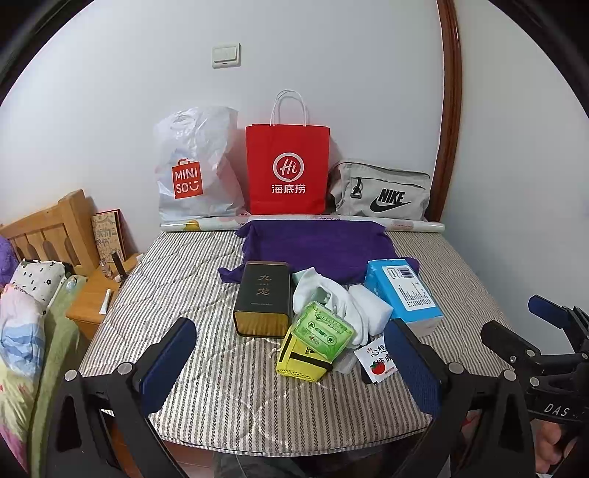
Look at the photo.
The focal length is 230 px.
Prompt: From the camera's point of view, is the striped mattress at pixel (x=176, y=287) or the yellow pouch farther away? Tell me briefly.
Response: Probably the striped mattress.

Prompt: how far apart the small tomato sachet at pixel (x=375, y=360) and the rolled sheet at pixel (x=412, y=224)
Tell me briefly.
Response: Best guess: 49.1 cm.

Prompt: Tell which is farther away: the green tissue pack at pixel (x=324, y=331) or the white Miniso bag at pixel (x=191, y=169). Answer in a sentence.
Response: I think the white Miniso bag.

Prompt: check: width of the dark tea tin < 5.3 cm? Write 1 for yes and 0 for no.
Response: 0

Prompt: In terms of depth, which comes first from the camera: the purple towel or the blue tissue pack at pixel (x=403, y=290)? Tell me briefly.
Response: The blue tissue pack, I think.

